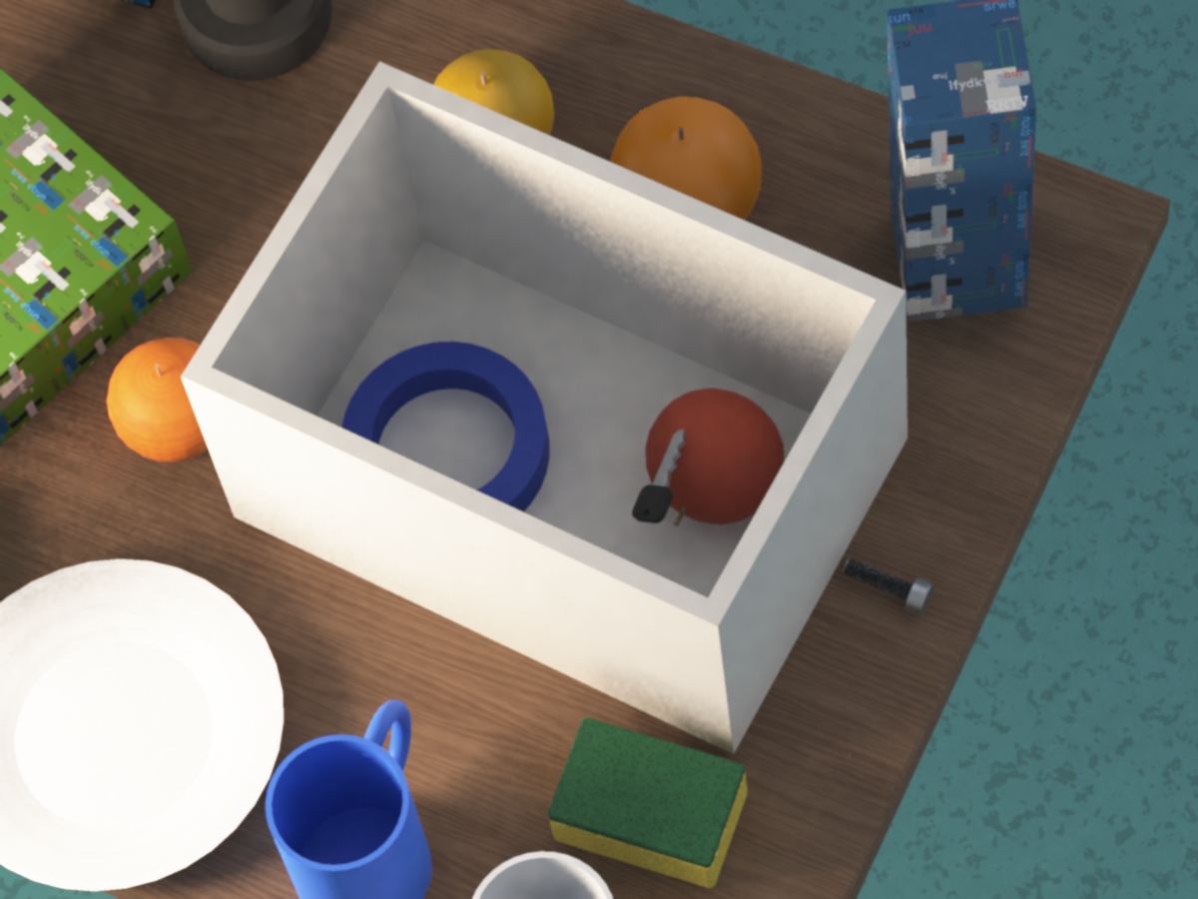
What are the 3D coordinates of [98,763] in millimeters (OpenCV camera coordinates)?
(-260, 163, 2096)

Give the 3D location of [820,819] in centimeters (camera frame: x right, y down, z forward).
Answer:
(11.3, 18.8, 205.8)

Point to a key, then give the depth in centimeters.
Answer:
(659, 491), 206.0 centimeters

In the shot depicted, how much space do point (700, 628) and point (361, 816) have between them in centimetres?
24.0

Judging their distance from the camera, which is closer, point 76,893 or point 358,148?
point 358,148

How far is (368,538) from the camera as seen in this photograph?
6.802 feet

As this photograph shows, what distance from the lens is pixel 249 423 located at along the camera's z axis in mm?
2011

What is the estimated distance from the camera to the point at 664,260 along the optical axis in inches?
81.77

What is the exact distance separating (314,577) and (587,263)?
220 mm

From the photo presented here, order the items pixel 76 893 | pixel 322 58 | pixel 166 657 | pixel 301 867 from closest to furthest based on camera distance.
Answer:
pixel 301 867, pixel 166 657, pixel 322 58, pixel 76 893

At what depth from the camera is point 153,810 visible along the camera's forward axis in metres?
2.08

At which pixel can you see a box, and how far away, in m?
[960,156], 2.016 m

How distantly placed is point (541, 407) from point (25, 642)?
29.8 cm

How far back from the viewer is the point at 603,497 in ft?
7.02

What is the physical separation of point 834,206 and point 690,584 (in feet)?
0.78

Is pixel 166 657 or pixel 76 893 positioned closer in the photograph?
pixel 166 657

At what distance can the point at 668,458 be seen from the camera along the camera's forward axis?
2.07m

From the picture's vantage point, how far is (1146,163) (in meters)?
3.24

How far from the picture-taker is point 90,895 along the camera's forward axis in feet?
9.97
